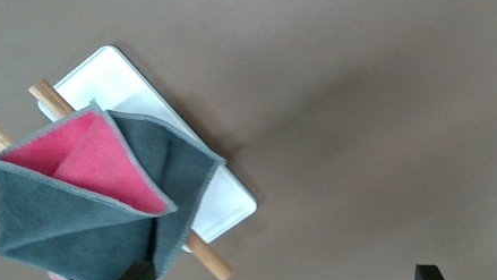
How far off are the gripper fingertips from the cloth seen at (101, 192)? Roughly is fine.
around 9 inches
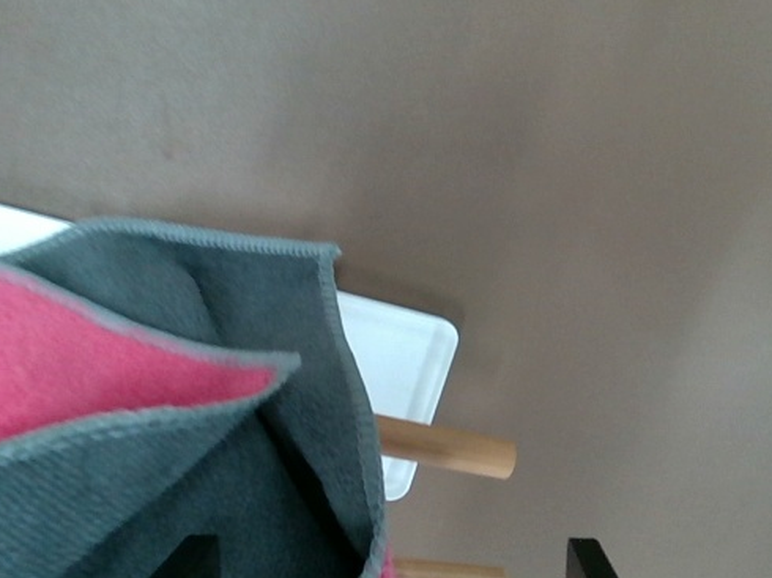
How far off are the gripper fingertips from the cloth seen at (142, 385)? Roughly is fine.
around 3 inches
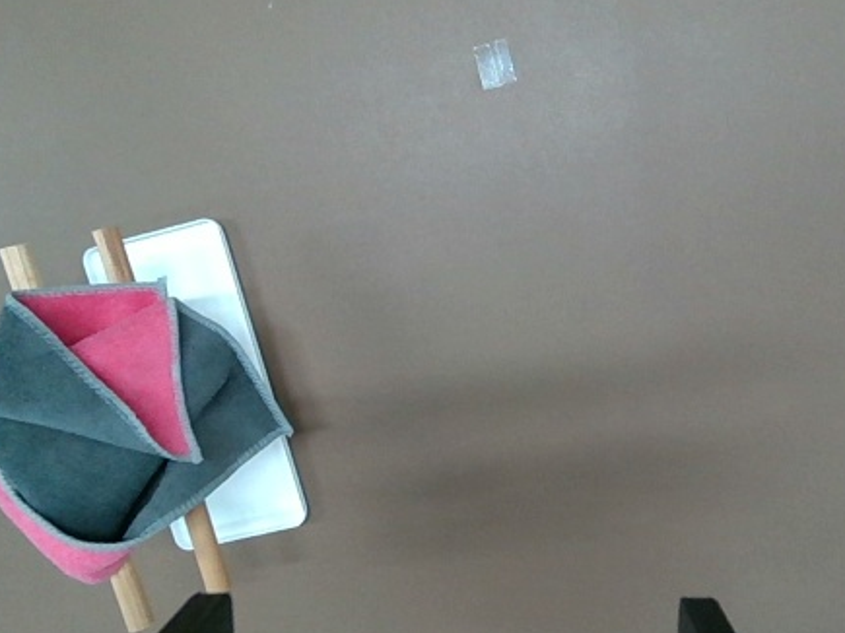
How far off are the gripper fingertips from the cloth seen at (115, 404)? Roughly is fine.
around 12 inches
